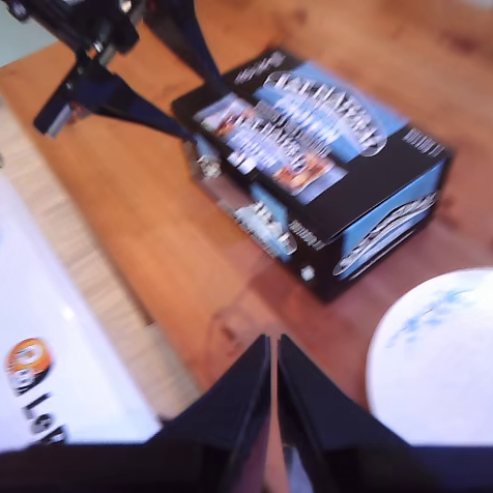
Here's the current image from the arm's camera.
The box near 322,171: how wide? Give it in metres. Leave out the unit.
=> 0.227
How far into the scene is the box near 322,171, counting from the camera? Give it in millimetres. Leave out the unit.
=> 387
